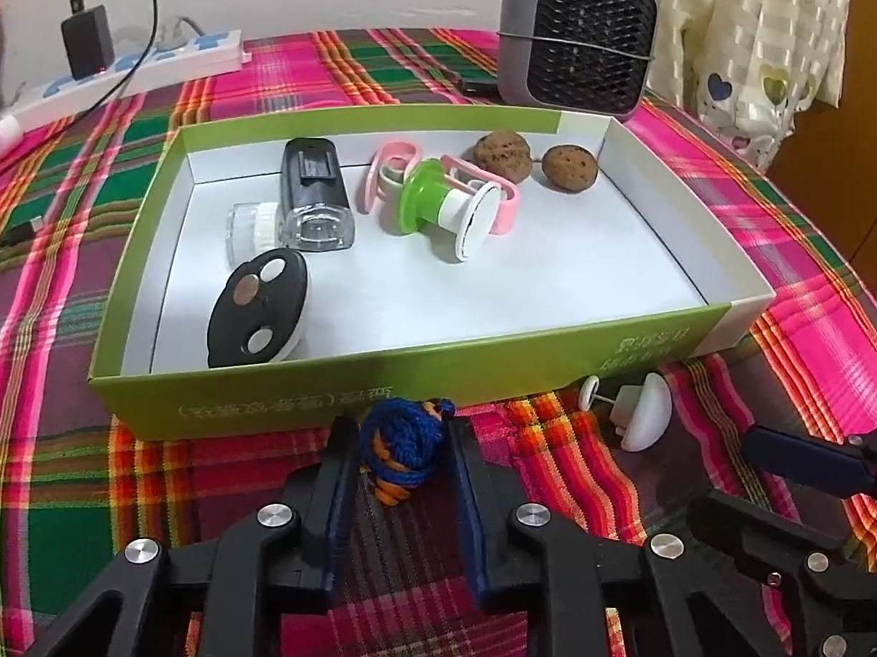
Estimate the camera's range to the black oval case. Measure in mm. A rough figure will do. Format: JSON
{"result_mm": 131}

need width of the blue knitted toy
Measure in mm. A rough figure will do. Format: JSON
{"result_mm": 20}

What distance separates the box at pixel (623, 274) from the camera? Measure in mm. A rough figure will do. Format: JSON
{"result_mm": 181}

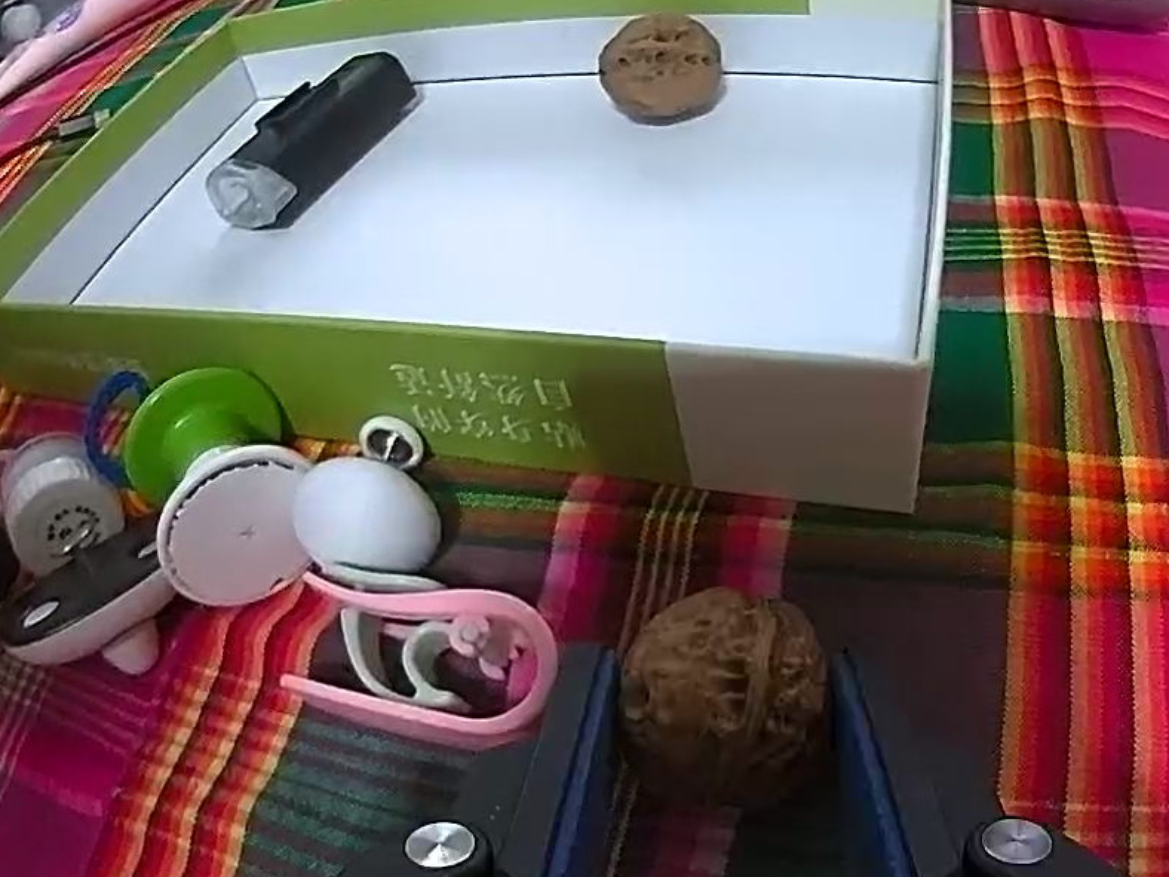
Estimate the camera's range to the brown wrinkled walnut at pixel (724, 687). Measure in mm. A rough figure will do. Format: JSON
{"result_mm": 107}

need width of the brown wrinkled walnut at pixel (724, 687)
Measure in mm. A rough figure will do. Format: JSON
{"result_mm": 25}

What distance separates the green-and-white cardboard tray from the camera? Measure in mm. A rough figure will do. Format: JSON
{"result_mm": 196}

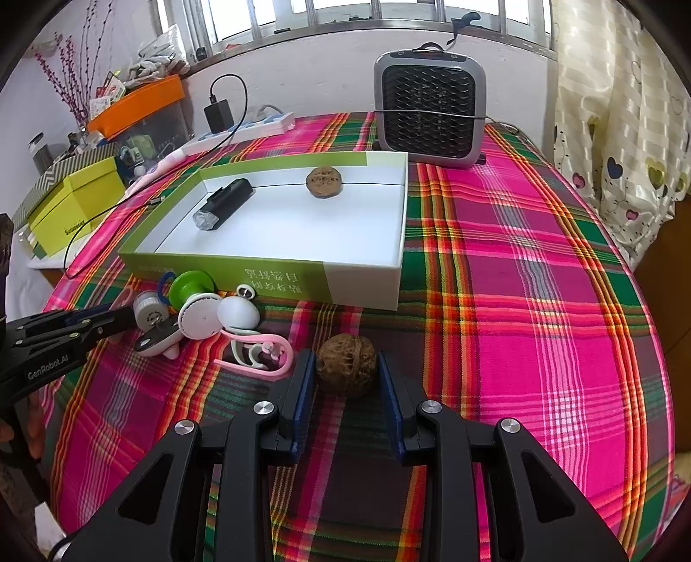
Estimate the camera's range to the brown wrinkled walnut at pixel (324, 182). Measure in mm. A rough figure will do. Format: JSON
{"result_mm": 216}

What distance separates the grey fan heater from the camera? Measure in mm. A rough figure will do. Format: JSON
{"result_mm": 190}

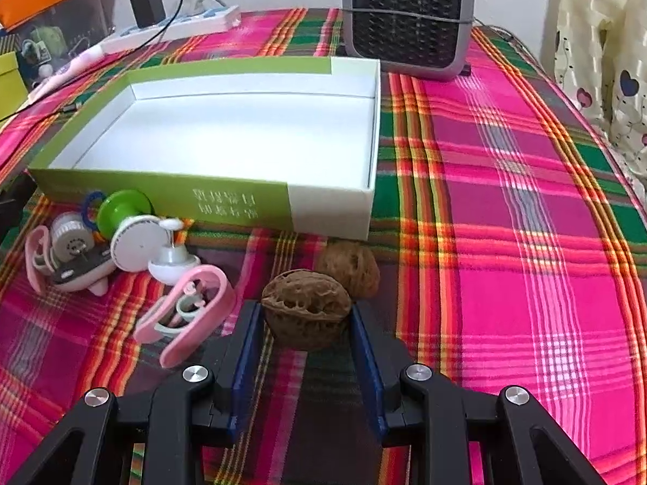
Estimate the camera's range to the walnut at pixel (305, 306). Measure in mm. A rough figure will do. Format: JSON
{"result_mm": 106}

